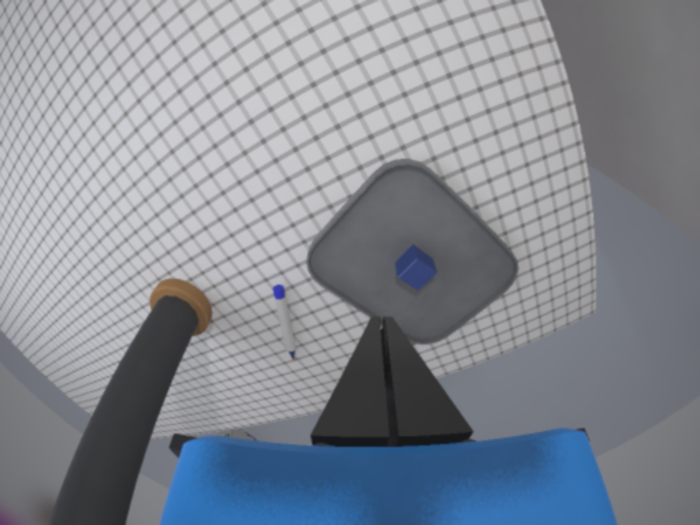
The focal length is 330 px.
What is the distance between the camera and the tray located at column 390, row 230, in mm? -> about 349 mm
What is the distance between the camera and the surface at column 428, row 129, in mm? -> about 292 mm
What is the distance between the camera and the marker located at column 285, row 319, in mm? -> about 408 mm
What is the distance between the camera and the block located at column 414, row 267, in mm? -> about 338 mm
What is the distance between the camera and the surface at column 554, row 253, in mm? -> about 364 mm
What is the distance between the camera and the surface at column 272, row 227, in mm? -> about 353 mm
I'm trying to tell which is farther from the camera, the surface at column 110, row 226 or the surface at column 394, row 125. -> the surface at column 110, row 226
